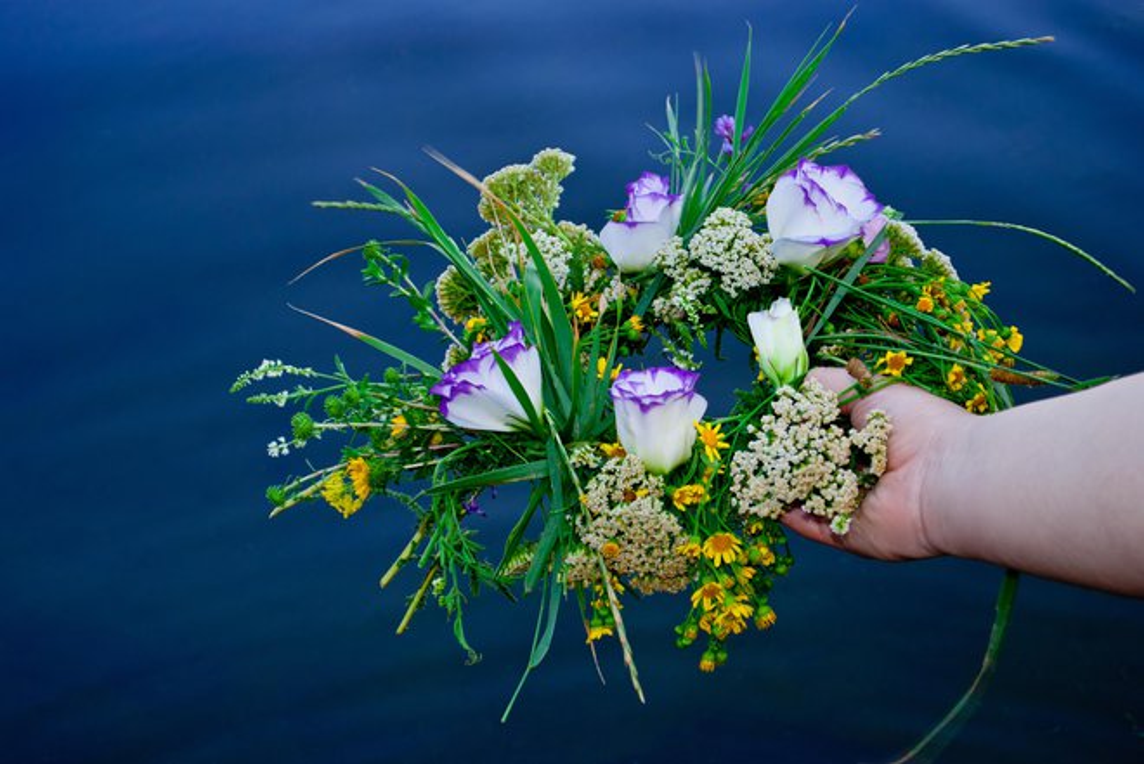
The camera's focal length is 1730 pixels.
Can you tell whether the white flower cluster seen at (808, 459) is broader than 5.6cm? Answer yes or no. Yes
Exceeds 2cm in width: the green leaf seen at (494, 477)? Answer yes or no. No
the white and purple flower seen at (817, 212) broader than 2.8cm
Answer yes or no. Yes
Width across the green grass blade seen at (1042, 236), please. ~0.3cm
